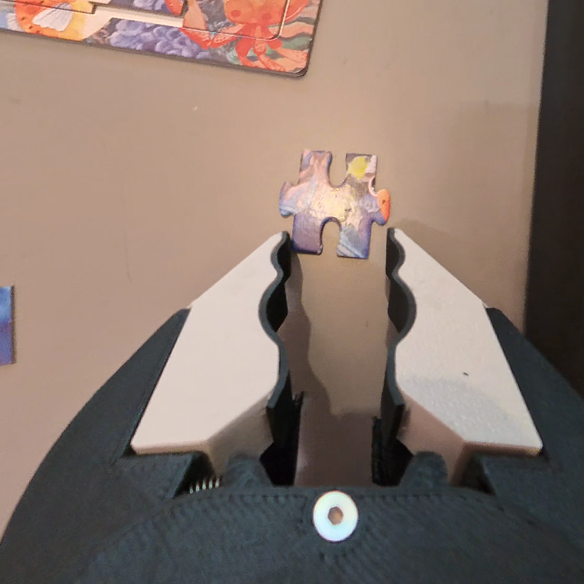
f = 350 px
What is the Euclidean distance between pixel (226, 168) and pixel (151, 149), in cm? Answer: Straight line: 3.7 cm.
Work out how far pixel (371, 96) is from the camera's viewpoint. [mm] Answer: Depth: 153 mm.
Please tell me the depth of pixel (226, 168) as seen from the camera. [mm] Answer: The depth is 163 mm.
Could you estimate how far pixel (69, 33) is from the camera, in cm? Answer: About 18.0 cm.
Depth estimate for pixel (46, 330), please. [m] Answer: I'd estimate 0.172 m.
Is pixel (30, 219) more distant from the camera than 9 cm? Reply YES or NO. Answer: YES
